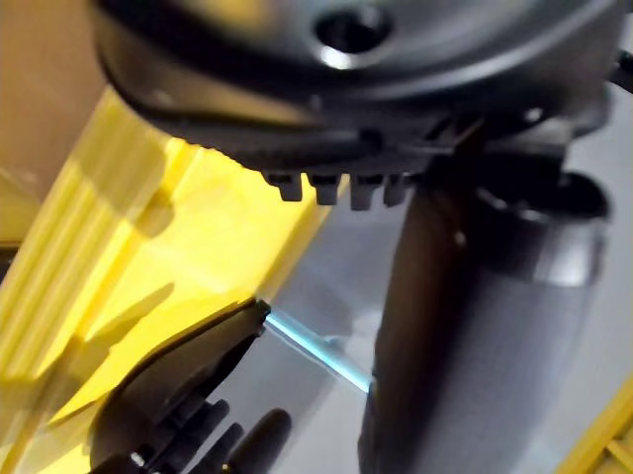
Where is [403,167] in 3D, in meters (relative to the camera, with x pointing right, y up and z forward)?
(0.016, 0.018, 0.063)

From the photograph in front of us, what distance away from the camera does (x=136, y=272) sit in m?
0.154

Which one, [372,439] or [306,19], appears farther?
[372,439]

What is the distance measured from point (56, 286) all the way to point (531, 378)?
0.168 m

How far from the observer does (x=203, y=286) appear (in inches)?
9.08

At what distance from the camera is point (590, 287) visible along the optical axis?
44 mm

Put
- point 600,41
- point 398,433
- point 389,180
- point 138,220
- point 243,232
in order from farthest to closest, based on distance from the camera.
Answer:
point 243,232 → point 138,220 → point 389,180 → point 398,433 → point 600,41

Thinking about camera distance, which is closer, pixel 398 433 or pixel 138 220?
pixel 398 433

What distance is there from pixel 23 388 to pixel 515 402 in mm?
199

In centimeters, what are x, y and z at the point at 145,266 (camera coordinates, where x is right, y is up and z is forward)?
(-9.7, -0.6, 15.6)

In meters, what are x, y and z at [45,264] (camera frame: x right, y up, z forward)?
(-0.117, -0.004, 0.121)

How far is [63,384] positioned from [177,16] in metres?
0.197

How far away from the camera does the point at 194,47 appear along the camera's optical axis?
0.041m

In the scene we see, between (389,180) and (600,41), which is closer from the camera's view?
(600,41)

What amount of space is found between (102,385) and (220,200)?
138 mm

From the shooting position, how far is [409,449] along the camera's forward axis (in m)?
0.063

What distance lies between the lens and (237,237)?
23.5 cm

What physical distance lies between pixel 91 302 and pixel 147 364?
108mm

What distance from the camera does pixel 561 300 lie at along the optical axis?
0.044 m

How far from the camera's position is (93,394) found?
0.184m

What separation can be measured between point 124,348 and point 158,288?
4.6 centimetres

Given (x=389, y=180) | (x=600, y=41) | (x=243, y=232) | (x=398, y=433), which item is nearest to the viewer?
(x=600, y=41)

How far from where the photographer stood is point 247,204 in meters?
0.226
